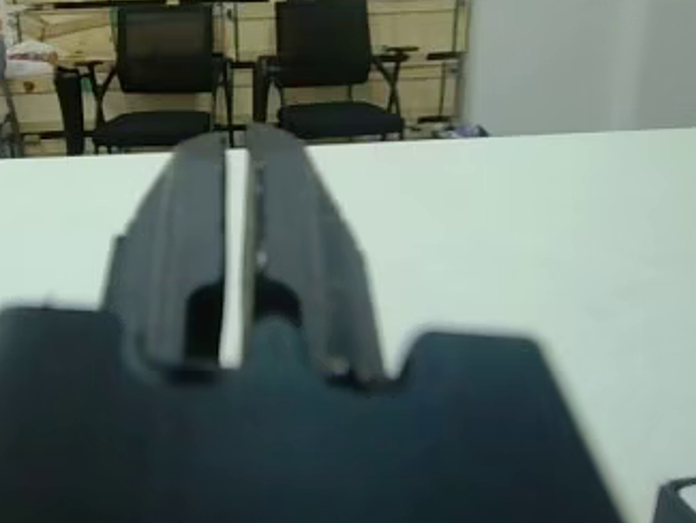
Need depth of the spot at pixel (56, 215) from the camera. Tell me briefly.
The spot at pixel (56, 215) sits 18.9in from the camera.
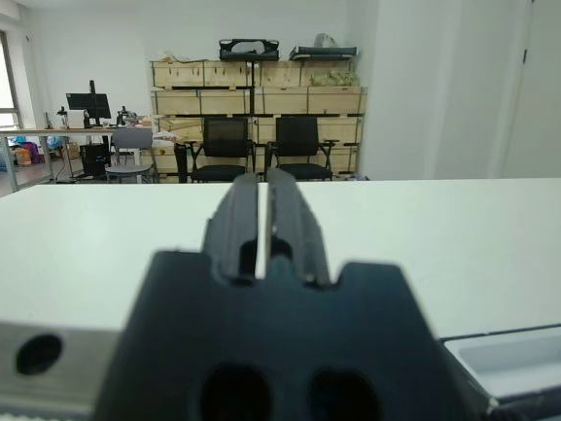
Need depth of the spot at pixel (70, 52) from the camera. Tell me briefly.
The spot at pixel (70, 52) sits 155.1in from the camera.
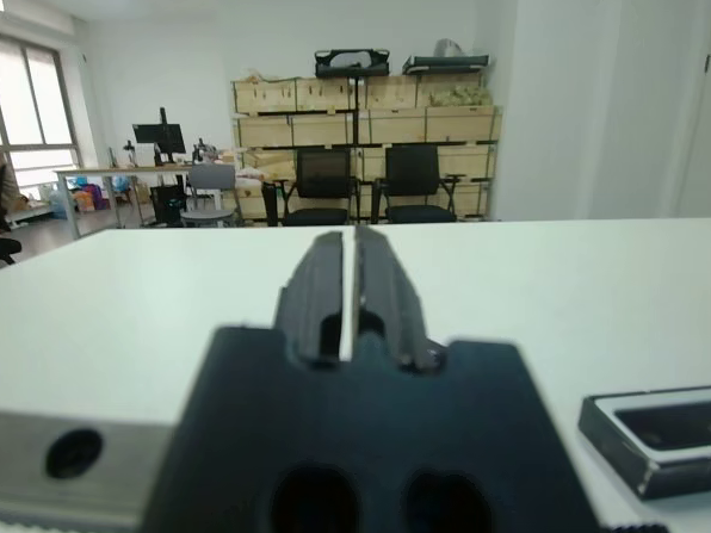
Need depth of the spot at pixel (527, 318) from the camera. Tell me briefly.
The spot at pixel (527, 318) sits 12.9in from the camera.
